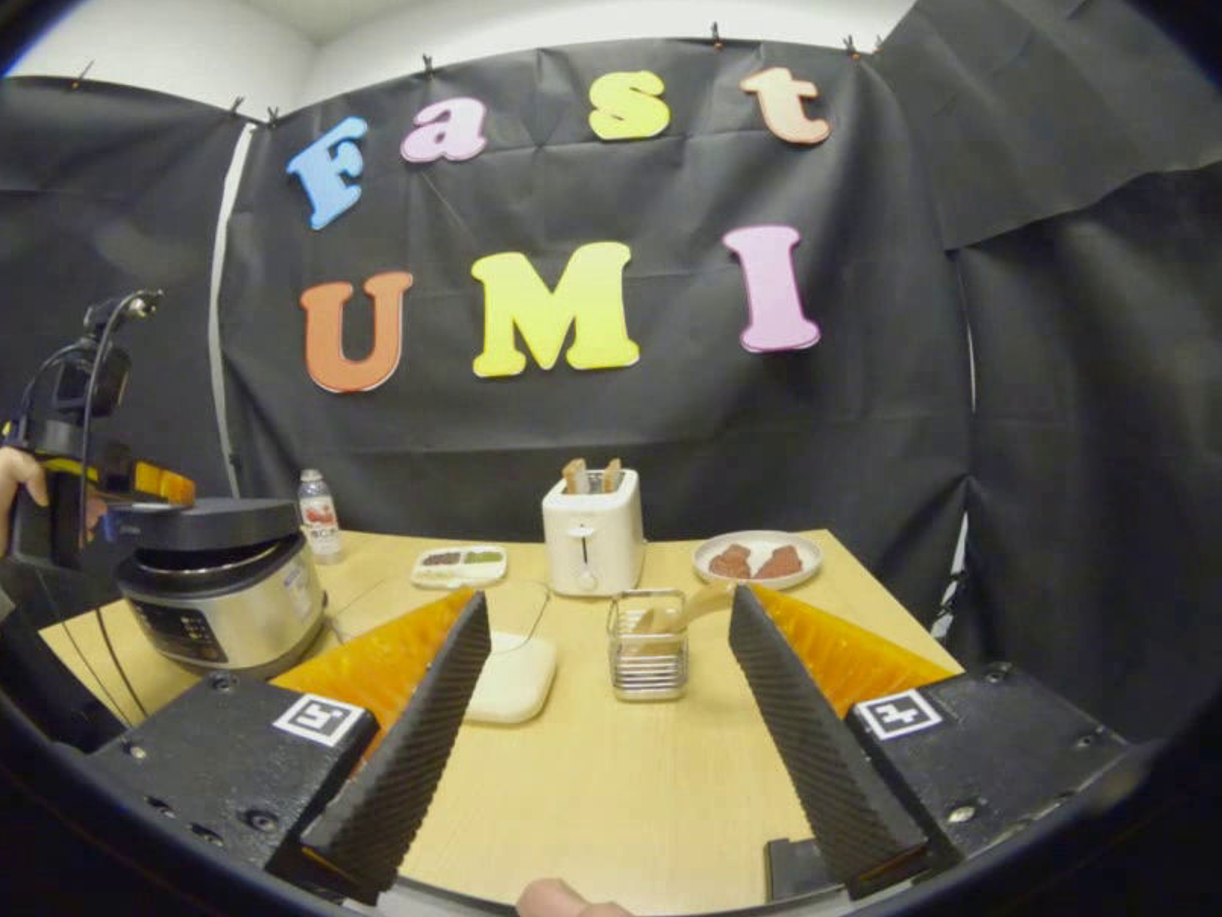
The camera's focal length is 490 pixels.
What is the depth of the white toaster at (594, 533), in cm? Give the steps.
Actual span ≈ 13.1 cm
Edges: (545, 539), (641, 529)
Span in pixels = √((641 - 545)² + (539 - 529)²) = 97 px
Depth = focal length · actual span / span in pixels = 490 · 13.1 / 97 = 66.2 cm
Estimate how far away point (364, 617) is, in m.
0.547
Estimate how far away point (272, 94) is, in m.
0.864
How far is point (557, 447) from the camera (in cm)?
98.7
